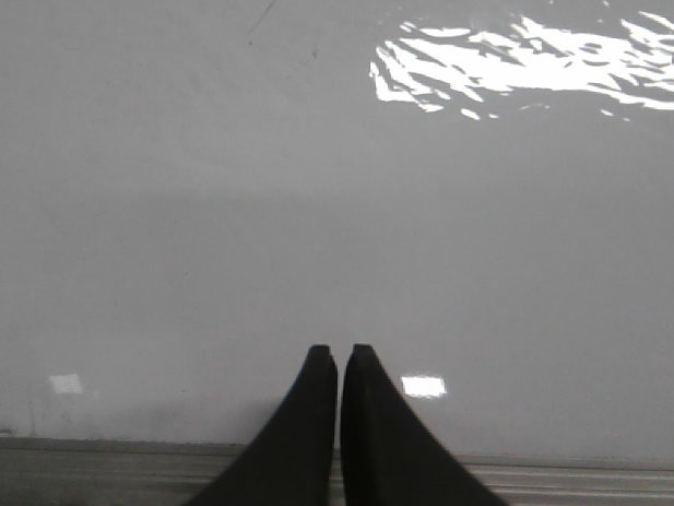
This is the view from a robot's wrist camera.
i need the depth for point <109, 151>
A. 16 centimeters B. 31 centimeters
A.
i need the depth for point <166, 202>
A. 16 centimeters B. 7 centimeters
A.
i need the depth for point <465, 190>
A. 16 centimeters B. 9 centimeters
A.
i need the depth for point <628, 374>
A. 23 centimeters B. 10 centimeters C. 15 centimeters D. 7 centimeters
C.
